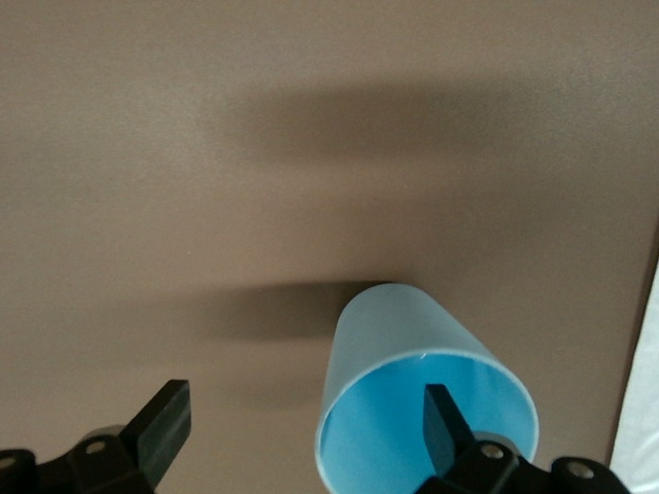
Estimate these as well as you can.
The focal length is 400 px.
Input: How far from the camera would you say the cup near [406, 345] is (inches)? No need to be exact.
Output: roughly 5 inches
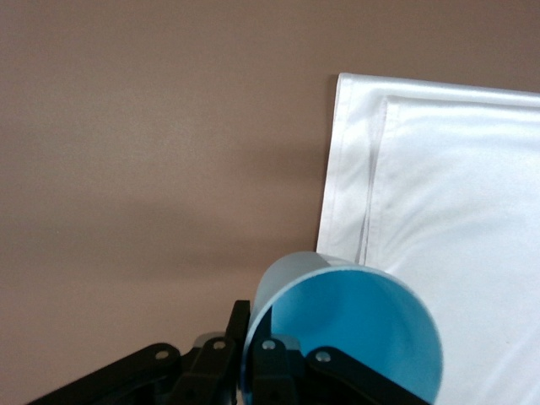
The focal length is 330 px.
Input: How far from the camera would you say pixel [253, 160] is (inches)? No need to be exact.
Output: roughly 12 inches
